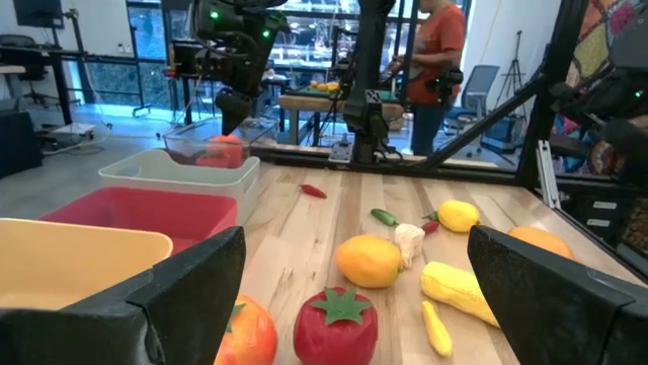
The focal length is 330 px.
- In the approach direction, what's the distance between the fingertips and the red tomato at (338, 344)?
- 8 centimeters
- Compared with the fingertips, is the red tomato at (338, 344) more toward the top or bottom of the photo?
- bottom
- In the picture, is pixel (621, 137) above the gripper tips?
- yes
